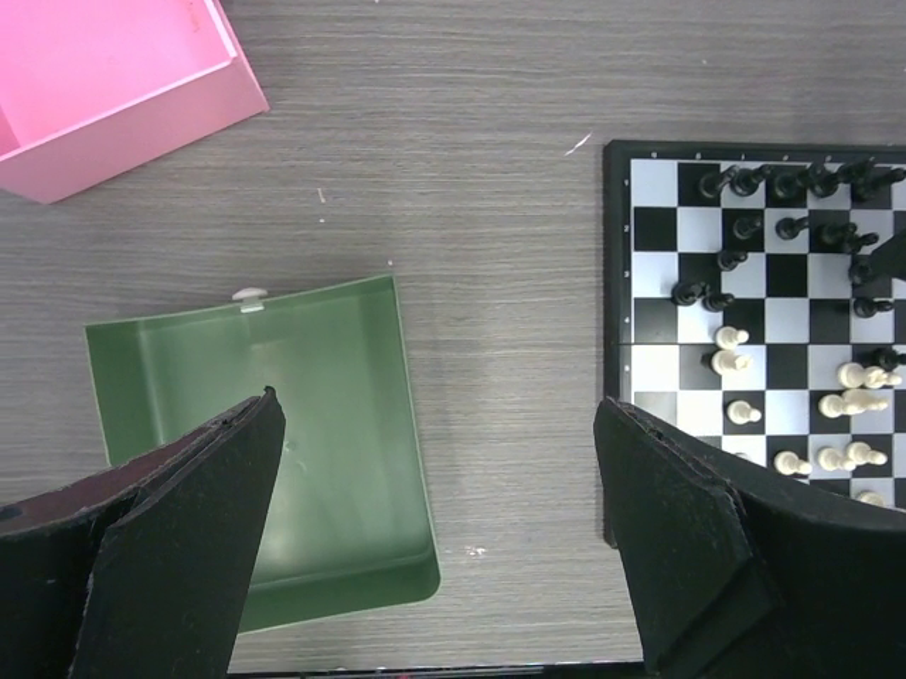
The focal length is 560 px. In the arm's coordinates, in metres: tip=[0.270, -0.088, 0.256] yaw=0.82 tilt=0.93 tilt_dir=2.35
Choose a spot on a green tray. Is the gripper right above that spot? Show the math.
Green tray: at (347, 543)
Spot straight below the gripper: (427, 384)
Error right in the picture ≈ -0.055 m
Error up in the picture ≈ -0.111 m
Picture right, in the arm's axes = (cos(yaw), sin(yaw)) = (cos(0.82), sin(0.82)) = (0.682, 0.731)
Picture up, in the arm's axes = (-sin(yaw), cos(yaw)) = (-0.731, 0.682)
Move = error right × picture right + error up × picture up = -0.055 × (0.682, 0.731) + (-0.111) × (-0.731, 0.682) = (0.044, -0.116) m
New position = tip + move = (0.270, -0.088) + (0.044, -0.116) = (0.314, -0.204) m
Length of the move = √(0.044² + (-0.116)²) = 0.124 m
Lined up (within 0.02 m)? 0.124 ≥ 0.02, so no
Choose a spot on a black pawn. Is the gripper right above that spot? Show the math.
Black pawn: at (787, 227)
Spot straight below the gripper: (427, 384)
Error right in the picture ≈ 0.246 m
Error up in the picture ≈ 0.108 m
Picture right, in the arm's axes = (cos(yaw), sin(yaw)) = (cos(0.82), sin(0.82)) = (0.682, 0.731)
Picture up, in the arm's axes = (-sin(yaw), cos(yaw)) = (-0.731, 0.682)
Move = error right × picture right + error up × picture up = 0.246 × (0.682, 0.731) + 0.108 × (-0.731, 0.682) = (0.089, 0.253) m
New position = tip + move = (0.270, -0.088) + (0.089, 0.253) = (0.359, 0.165) m
Length of the move = √(0.089² + 0.253²) = 0.268 m
Lined up (within 0.02 m)? 0.268 ≥ 0.02, so no
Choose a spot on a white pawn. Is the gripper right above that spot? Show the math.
White pawn: at (741, 413)
Spot straight below the gripper: (427, 384)
Error right in the picture ≈ 0.214 m
Error up in the picture ≈ -0.020 m
Picture right, in the arm's axes = (cos(yaw), sin(yaw)) = (cos(0.82), sin(0.82)) = (0.682, 0.731)
Picture up, in the arm's axes = (-sin(yaw), cos(yaw)) = (-0.731, 0.682)
Move = error right × picture right + error up × picture up = 0.214 × (0.682, 0.731) + (-0.020) × (-0.731, 0.682) = (0.161, 0.143) m
New position = tip + move = (0.270, -0.088) + (0.161, 0.143) = (0.431, 0.055) m
Length of the move = √(0.161² + 0.143²) = 0.215 m
Lined up (within 0.02 m)? 0.215 ≥ 0.02, so no
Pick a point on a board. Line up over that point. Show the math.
Board: at (666, 232)
Spot straight below the gripper: (427, 384)
Error right in the picture ≈ 0.164 m
Error up in the picture ≈ 0.105 m
Picture right, in the arm's axes = (cos(yaw), sin(yaw)) = (cos(0.82), sin(0.82)) = (0.682, 0.731)
Picture up, in the arm's axes = (-sin(yaw), cos(yaw)) = (-0.731, 0.682)
Move = error right × picture right + error up × picture up = 0.164 × (0.682, 0.731) + 0.105 × (-0.731, 0.682) = (0.035, 0.191) m
New position = tip + move = (0.270, -0.088) + (0.035, 0.191) = (0.305, 0.103) m
Length of the move = √(0.035² + 0.191²) = 0.194 m
Lined up before the move (within 0.02 m)? 0.194 ≥ 0.02, so no
